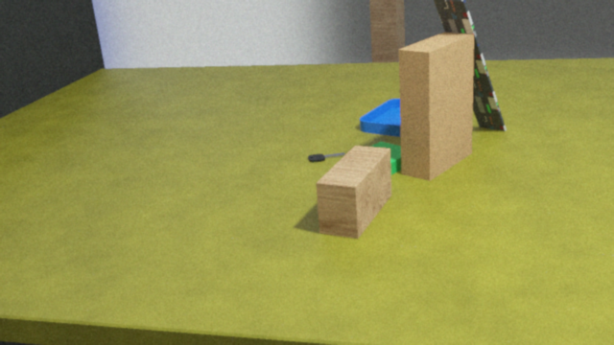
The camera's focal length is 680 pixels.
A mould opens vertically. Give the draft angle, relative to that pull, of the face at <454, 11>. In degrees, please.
About 32°
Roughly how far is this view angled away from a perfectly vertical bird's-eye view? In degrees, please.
About 68°
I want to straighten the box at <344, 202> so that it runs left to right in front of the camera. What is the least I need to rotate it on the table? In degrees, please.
About 66°
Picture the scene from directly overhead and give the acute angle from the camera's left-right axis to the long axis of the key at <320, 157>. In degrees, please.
About 10°
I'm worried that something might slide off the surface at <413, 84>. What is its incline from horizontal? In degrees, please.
About 90°
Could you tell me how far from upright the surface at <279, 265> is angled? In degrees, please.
About 90°
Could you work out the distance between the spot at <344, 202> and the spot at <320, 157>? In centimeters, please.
About 23.6 centimeters
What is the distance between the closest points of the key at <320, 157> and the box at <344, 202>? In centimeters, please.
About 11.7 centimeters
